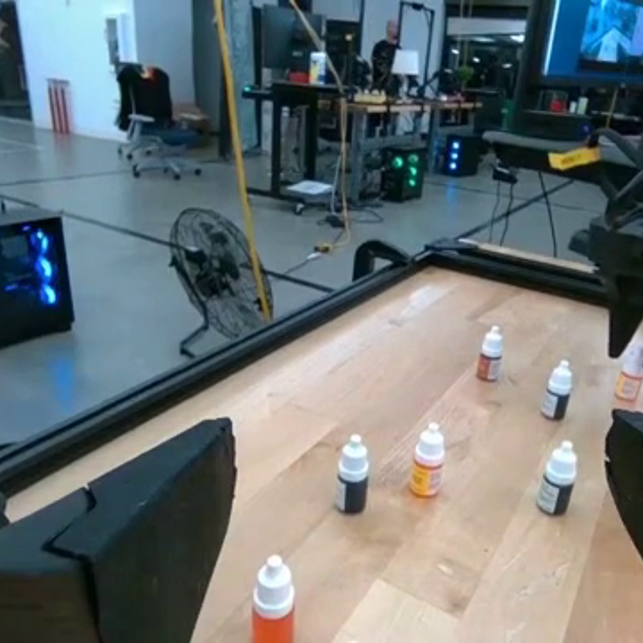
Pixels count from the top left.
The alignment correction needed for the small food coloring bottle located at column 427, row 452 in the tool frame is 0.029 m to the right and 0.141 m down.
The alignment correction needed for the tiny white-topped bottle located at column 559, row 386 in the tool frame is 0.144 m to the right and 0.145 m down.
